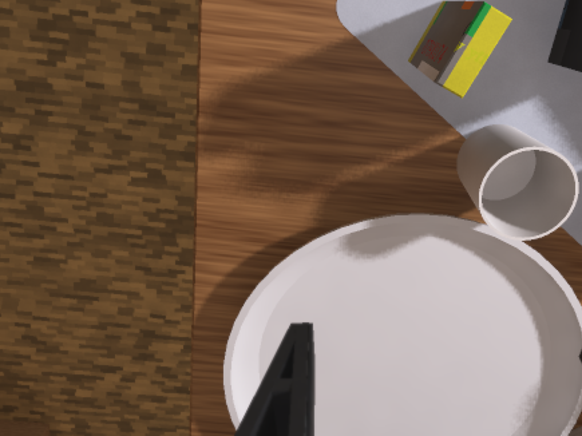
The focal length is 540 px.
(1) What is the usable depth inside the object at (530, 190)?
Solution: 0.049 m
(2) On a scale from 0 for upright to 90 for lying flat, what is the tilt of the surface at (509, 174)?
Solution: 90 degrees
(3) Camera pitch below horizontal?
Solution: 67 degrees
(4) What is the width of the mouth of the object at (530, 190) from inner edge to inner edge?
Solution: 0.046 m
